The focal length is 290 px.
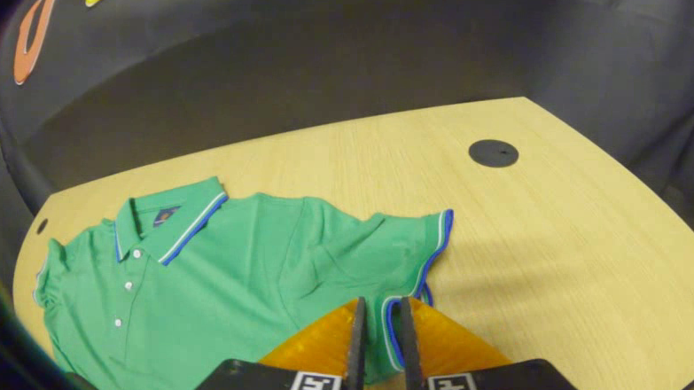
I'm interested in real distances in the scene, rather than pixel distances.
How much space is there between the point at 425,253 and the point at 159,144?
0.429 m

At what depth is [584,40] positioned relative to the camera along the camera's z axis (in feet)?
0.716

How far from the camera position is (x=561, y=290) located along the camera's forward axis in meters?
0.141

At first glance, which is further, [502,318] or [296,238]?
[296,238]

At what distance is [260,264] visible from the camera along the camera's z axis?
0.658 feet

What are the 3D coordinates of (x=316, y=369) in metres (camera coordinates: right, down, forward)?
(-0.013, 0.071, 0.083)

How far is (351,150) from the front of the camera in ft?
1.037

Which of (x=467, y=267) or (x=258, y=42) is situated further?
(x=258, y=42)

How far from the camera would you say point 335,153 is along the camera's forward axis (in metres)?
0.317

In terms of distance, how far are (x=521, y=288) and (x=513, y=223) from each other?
0.208ft

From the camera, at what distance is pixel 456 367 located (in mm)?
77

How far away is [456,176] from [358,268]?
133mm

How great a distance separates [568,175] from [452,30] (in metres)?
0.225

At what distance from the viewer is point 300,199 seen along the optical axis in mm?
258

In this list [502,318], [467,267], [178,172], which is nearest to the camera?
[502,318]

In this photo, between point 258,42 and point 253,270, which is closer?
point 253,270

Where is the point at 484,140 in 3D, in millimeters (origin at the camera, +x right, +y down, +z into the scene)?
(152, -68, 282)

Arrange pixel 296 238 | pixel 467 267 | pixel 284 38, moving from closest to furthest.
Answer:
1. pixel 467 267
2. pixel 296 238
3. pixel 284 38

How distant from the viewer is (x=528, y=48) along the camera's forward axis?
0.262 m

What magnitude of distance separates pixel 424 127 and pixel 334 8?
19.4cm

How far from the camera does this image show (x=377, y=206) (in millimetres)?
241

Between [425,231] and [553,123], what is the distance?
255mm

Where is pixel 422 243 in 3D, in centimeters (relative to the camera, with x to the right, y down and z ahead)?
(5.4, 4.1, 20.0)
